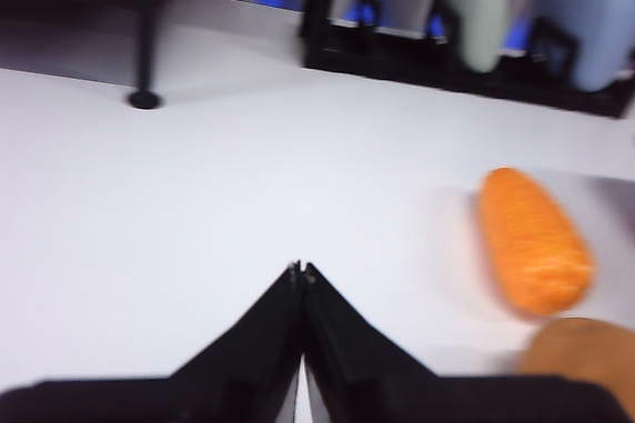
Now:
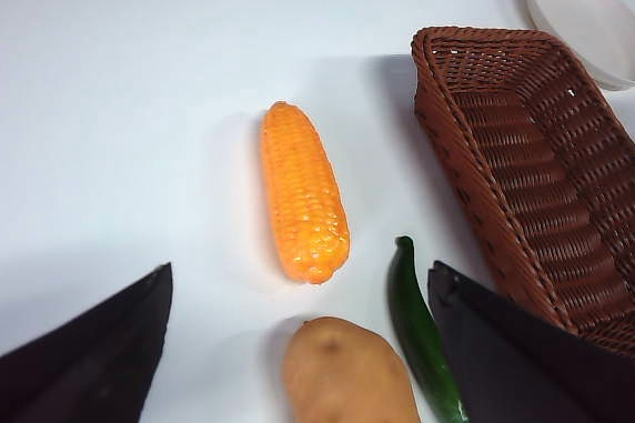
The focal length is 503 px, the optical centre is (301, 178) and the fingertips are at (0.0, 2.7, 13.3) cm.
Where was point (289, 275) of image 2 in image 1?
[518, 305]
